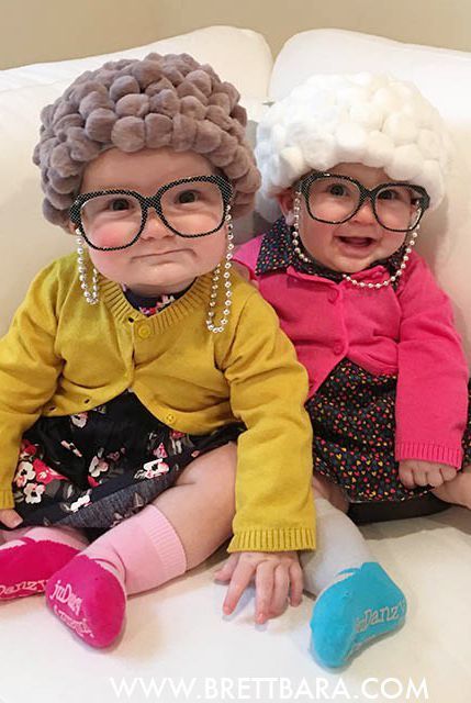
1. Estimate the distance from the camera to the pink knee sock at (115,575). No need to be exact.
It's about 857 mm away.
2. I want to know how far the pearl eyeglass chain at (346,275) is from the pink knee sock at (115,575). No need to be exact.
About 311 mm.
